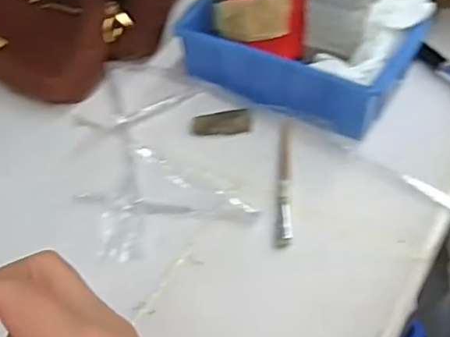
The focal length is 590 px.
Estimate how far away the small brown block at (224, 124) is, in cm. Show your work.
Edge pixels: (190, 129), (252, 119)
Physical size parallel to the image plane ≈ 5.6 cm
Apparent size = √((252 − 190)² + (129 − 119)²) = 63 px
Distance from the camera = focal length × physical size / apparent size = 590 × 5.6 / 63 = 52.4 cm
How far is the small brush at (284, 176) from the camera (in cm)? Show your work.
Edge pixels: (284, 120), (284, 248)
Physical size parallel to the image plane ≈ 10.4 cm
Apparent size = 248 − 120 = 128 px
Distance from the camera = focal length × physical size / apparent size = 590 × 10.4 / 128 = 47.9 cm
